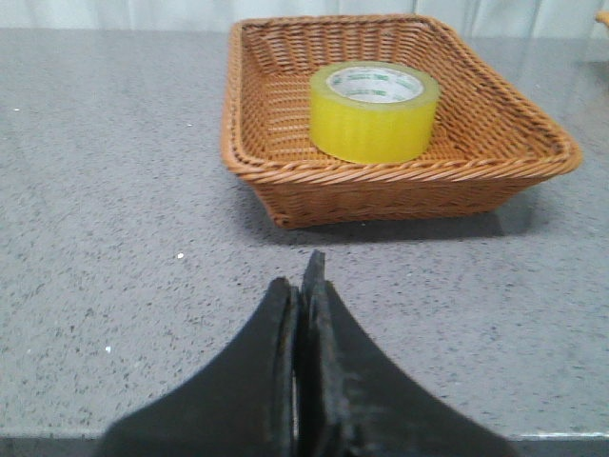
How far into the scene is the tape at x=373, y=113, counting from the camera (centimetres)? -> ~36.1 centimetres
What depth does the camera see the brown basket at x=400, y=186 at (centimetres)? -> ~29.7 centimetres
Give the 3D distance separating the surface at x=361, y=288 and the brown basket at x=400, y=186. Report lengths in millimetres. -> ~69 millimetres
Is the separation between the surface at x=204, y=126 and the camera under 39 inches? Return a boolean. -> True
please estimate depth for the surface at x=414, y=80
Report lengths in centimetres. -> ~41.6 centimetres
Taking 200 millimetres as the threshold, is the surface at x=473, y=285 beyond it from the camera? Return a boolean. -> True
